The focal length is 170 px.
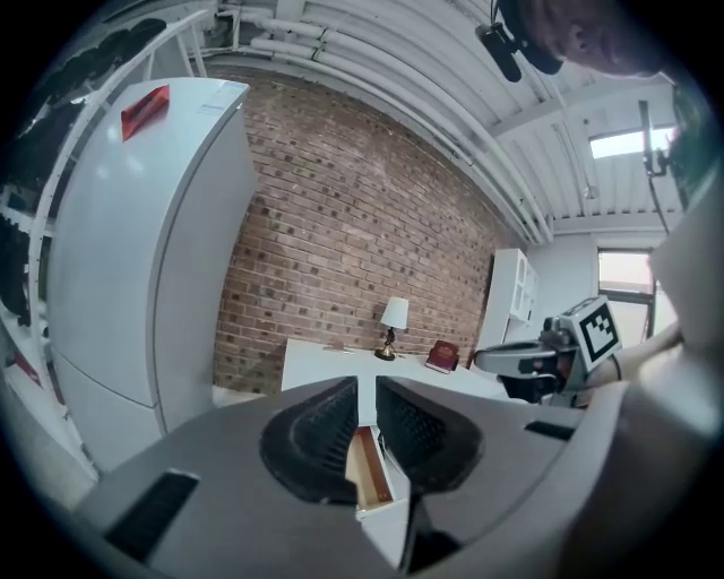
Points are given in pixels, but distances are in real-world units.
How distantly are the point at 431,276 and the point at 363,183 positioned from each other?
83.0 cm

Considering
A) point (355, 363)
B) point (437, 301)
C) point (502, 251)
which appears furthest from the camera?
point (502, 251)

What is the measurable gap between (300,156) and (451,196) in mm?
1273

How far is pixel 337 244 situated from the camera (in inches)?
38.12

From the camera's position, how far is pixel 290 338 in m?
0.896

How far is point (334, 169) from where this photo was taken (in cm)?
91.7

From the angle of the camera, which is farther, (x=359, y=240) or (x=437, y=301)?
(x=437, y=301)

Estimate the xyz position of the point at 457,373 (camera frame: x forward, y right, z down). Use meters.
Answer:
(0.977, 0.619, 0.559)

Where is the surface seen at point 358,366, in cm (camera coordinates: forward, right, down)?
(78.9, -2.5, 38.0)

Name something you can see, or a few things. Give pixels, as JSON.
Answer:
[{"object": "drawer", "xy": [370, 468]}]

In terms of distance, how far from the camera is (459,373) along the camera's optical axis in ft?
3.256

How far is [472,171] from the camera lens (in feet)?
4.528

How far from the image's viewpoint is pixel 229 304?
0.757 m

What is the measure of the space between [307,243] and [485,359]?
91.7 cm

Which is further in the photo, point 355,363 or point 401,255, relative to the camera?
point 401,255

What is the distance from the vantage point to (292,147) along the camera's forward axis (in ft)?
2.641

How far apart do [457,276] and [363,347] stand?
102.1 cm

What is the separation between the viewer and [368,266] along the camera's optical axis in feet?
3.456
